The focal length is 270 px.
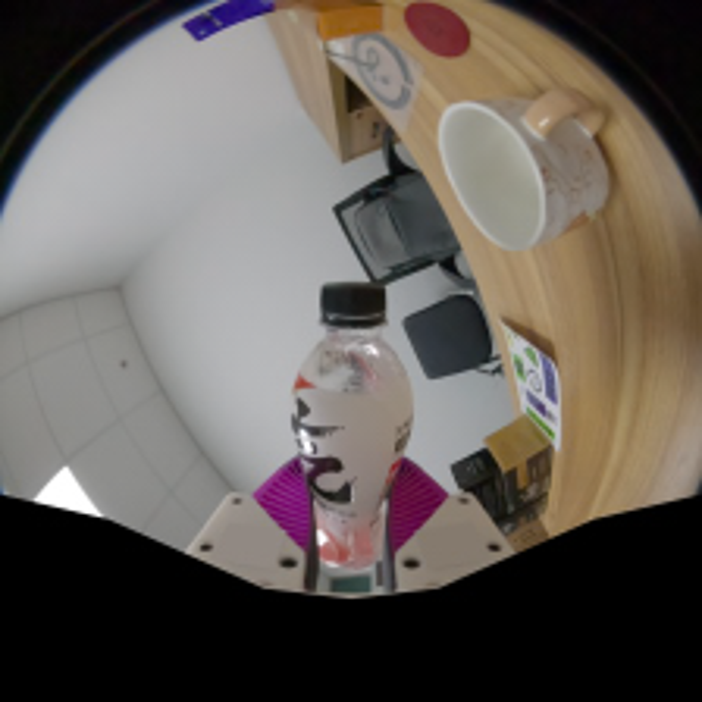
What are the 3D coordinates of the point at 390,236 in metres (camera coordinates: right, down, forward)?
(0.142, -0.418, 0.945)

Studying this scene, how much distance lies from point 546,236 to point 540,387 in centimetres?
30.6

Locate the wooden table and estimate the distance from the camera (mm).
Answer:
(581, 346), 195 mm

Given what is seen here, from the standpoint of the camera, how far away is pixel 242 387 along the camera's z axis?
1.694 m

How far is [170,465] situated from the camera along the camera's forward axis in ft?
4.866

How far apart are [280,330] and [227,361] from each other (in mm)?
436

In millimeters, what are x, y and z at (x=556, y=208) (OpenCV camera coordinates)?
(88, -61, 79)

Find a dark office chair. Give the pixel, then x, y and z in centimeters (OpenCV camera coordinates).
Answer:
[402,227], at (18.1, -43.6, 89.4)

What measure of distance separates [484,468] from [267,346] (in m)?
1.451

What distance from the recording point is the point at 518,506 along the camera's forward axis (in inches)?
14.64

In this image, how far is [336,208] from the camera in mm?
1077

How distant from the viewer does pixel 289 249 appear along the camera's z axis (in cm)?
145.4

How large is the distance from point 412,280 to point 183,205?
4.880 feet

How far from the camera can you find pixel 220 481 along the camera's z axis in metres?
1.885

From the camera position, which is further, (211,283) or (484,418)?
(484,418)

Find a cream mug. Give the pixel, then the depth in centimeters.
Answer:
(502, 164), 13.0 centimeters

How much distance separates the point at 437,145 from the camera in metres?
0.265

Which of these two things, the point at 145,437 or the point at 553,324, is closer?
the point at 553,324

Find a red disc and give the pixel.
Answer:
(434, 29)

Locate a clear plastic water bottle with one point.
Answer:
(346, 424)

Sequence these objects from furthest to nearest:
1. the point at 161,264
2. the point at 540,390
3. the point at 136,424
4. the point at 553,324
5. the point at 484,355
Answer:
the point at 161,264
the point at 136,424
the point at 484,355
the point at 540,390
the point at 553,324

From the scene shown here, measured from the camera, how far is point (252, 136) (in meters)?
1.021
